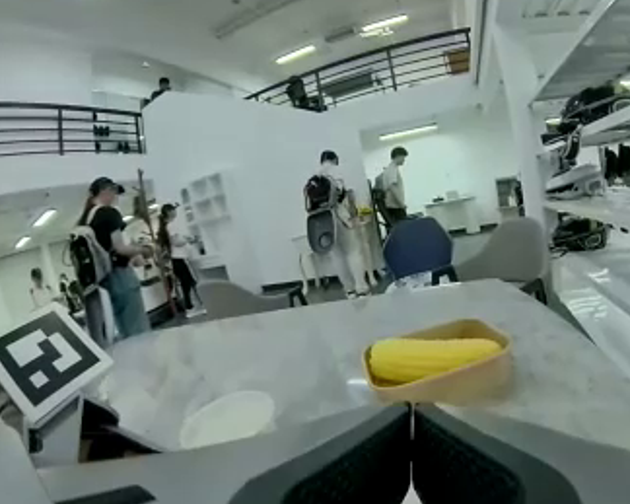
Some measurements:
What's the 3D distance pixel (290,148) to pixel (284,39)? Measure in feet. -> About 16.3 ft.
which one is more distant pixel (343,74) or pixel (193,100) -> Pixel (343,74).
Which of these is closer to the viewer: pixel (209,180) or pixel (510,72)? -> Pixel (510,72).
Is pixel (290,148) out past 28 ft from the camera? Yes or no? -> No.
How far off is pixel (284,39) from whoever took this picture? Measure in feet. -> About 22.5 ft.
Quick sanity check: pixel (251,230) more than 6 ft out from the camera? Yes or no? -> Yes.
